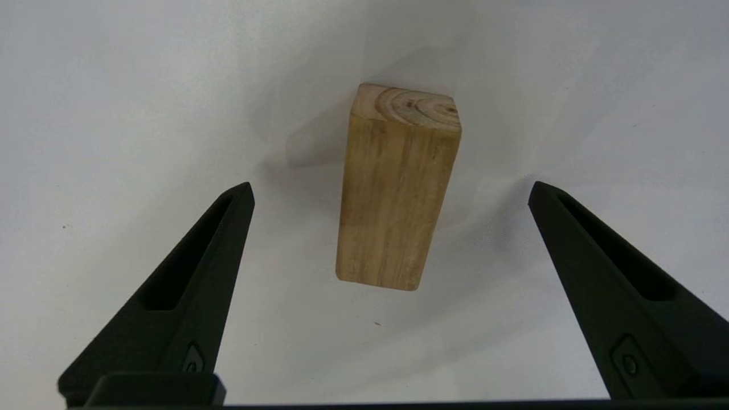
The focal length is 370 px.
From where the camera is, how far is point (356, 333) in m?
0.19

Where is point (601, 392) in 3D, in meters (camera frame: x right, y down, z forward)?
(0.129, 0.102, 0.202)

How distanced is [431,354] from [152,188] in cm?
15.5

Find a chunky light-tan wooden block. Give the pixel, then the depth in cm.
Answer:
(396, 193), 10.4 cm

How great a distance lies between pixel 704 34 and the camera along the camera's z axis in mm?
101

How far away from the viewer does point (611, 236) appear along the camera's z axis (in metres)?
0.09

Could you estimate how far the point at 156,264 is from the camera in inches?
6.81

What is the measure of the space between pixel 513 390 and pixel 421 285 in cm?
9.9

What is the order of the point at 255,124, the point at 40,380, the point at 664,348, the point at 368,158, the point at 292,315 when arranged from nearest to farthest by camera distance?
the point at 664,348 < the point at 368,158 < the point at 255,124 < the point at 292,315 < the point at 40,380

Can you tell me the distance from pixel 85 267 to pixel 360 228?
0.504 ft

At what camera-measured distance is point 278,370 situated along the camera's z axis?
216mm

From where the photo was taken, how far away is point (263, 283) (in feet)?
0.57

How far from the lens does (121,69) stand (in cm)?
12.0

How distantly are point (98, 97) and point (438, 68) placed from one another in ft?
0.38

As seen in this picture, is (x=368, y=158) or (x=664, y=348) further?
(x=368, y=158)

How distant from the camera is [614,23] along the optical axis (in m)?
0.10

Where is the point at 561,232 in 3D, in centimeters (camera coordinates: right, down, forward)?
(5.4, 0.6, 10.4)

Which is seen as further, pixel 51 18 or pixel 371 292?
pixel 371 292
